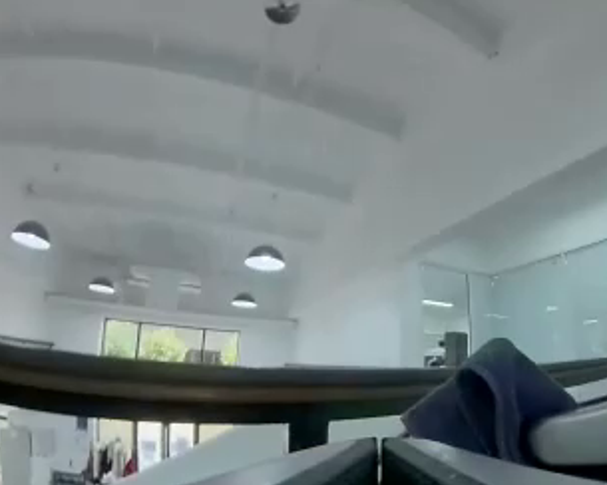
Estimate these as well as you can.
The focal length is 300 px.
Which is farther away in this picture, the spot at (301, 76) or the spot at (498, 138)? The spot at (301, 76).
Find the depth of the spot at (253, 132). Its depth is about 457 centimeters.
Which is the far one, the spot at (426, 297) or the spot at (428, 86)? It's the spot at (426, 297).
